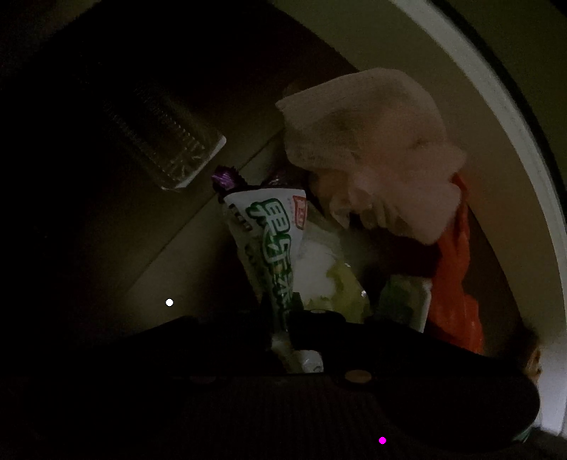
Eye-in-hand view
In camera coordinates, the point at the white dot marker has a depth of 22 cm.
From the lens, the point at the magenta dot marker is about 4 cm away.
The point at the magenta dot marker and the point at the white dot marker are 22 cm apart.
